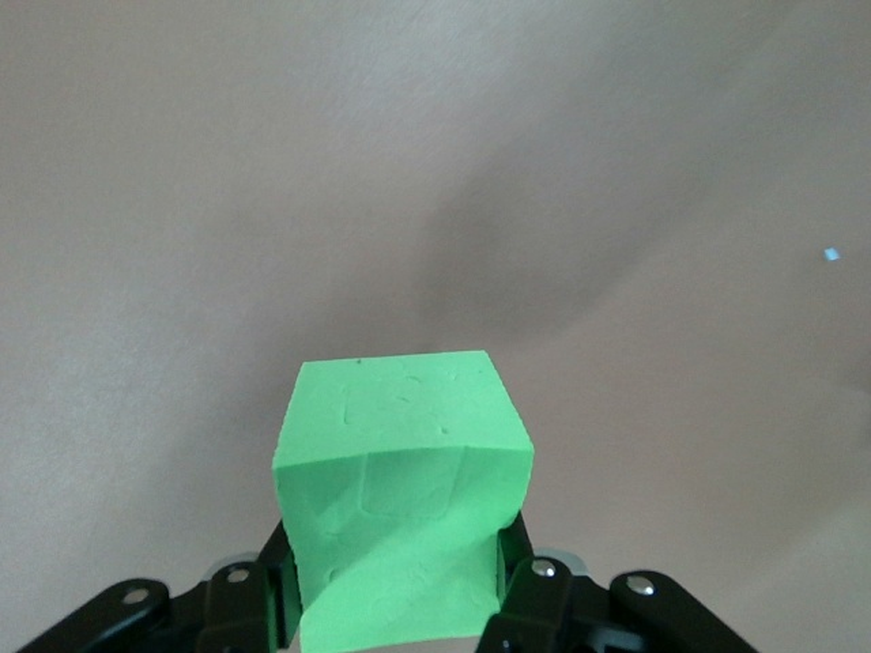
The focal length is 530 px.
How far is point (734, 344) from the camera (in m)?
0.275
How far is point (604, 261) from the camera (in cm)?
25.4
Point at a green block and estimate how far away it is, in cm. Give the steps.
Position in the image: (403, 461)
Edges: (281, 512), (527, 482)
Apparent span = √((527 − 281)² + (512 − 482)²) = 248 px
Actual span ≈ 5.8 cm
Distance from the camera = focal length × actual span ÷ apparent span = 530 × 5.8 ÷ 248 = 12.4 cm
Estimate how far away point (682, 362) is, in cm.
27.6
